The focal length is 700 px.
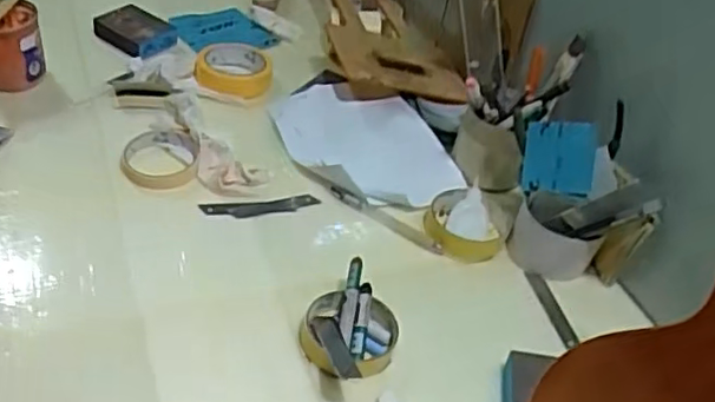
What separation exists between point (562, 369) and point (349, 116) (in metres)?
0.43

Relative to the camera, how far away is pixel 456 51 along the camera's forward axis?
94.7 cm

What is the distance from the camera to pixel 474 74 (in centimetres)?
75.6

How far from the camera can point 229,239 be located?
705mm

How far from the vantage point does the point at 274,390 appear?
0.58m

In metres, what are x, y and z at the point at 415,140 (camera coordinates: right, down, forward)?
(0.059, -0.064, 0.810)

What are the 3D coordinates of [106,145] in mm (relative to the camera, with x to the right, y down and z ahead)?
(-284, -64, 773)

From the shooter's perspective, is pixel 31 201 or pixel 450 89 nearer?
pixel 31 201

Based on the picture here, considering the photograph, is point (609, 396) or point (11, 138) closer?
point (609, 396)

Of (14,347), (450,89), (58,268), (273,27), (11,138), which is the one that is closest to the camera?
(14,347)

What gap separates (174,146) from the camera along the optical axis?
30.51 inches

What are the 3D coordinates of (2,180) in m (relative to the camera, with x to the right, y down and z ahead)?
(-0.394, -0.025, 0.736)

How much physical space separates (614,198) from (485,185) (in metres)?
0.16

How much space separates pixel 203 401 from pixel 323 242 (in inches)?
8.37

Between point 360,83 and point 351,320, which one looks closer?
point 351,320

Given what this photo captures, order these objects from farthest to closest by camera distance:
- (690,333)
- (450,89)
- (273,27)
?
1. (273,27)
2. (450,89)
3. (690,333)

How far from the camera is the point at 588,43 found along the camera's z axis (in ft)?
2.42

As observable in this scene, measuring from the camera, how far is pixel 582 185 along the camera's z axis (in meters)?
0.70

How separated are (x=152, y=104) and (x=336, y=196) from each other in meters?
0.27

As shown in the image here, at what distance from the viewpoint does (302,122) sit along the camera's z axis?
817 millimetres

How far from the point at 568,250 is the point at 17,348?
51.7cm

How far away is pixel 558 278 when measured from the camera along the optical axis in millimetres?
728

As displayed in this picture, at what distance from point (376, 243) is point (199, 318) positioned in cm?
19.4
